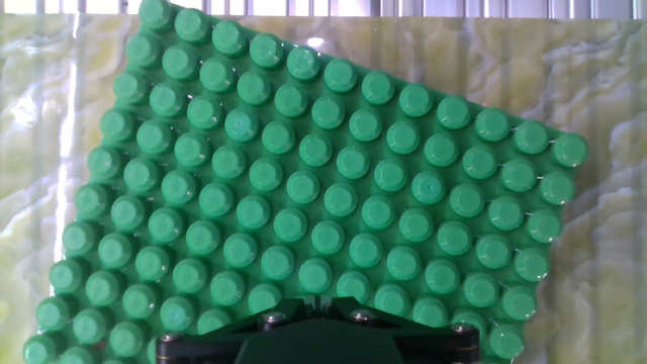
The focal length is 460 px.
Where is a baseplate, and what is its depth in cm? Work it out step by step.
Pixel: (299, 177)
Opposite edges: (90, 178), (524, 322)
Apparent size = sqrt((524 - 90)^2 + (322 - 178)^2) = 457 px
Real size ≈ 36.5 cm
Depth = focal length * real size / apparent size = 460 * 36.5 / 457 = 36.7 cm
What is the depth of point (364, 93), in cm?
36.6
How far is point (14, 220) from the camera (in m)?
0.431
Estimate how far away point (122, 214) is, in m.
0.366
